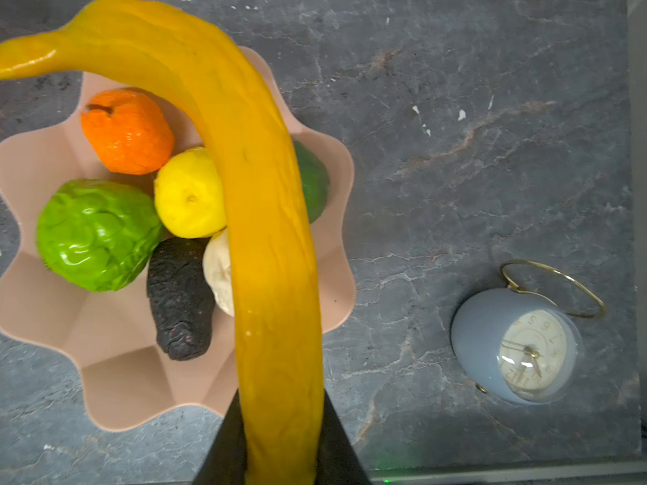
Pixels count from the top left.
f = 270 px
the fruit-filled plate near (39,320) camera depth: 16 centimeters
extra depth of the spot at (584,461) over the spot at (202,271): 12 centimeters
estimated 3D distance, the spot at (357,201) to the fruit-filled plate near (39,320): 26 centimeters
